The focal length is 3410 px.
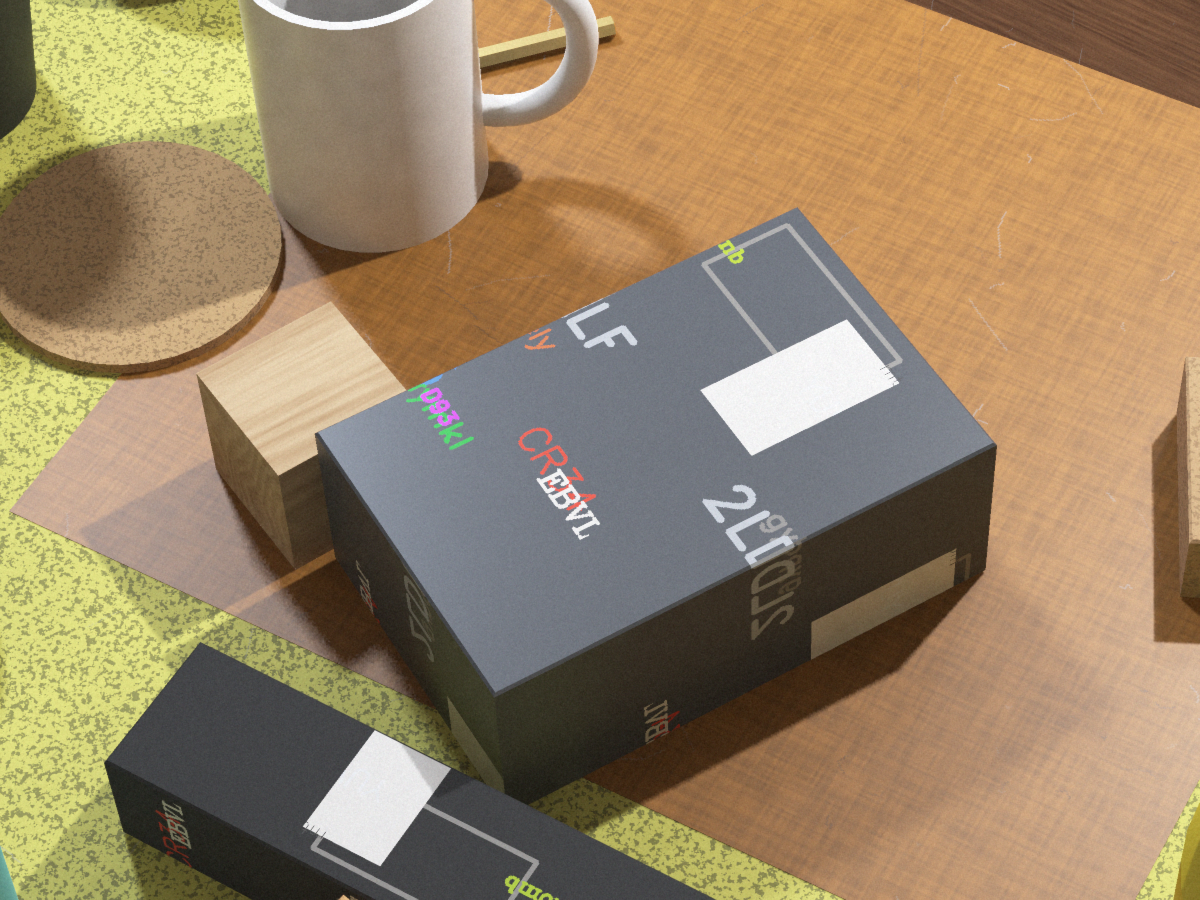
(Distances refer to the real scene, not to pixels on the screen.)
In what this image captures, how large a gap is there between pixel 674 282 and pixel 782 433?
0.062 m

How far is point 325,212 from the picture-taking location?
3.428 feet

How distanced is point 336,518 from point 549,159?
6.74 inches

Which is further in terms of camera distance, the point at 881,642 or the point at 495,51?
the point at 495,51

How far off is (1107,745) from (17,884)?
30.0 cm

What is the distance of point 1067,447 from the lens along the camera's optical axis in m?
1.000

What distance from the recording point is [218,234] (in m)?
1.057

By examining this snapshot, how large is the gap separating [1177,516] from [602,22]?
258 millimetres

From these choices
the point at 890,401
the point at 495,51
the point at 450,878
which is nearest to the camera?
the point at 450,878

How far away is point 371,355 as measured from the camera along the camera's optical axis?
972mm

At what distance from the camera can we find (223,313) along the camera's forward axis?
1037 millimetres

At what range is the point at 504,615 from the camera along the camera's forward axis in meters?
0.897

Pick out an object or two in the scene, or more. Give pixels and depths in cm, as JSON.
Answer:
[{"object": "coaster", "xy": [137, 256], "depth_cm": 105.3}]

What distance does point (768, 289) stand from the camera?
0.962 m

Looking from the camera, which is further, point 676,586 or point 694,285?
point 694,285

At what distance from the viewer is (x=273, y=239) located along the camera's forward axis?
105.5cm

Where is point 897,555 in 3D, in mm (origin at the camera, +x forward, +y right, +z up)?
(941, 82, -29)

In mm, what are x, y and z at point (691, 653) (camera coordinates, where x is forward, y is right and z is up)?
(920, 25, -55)
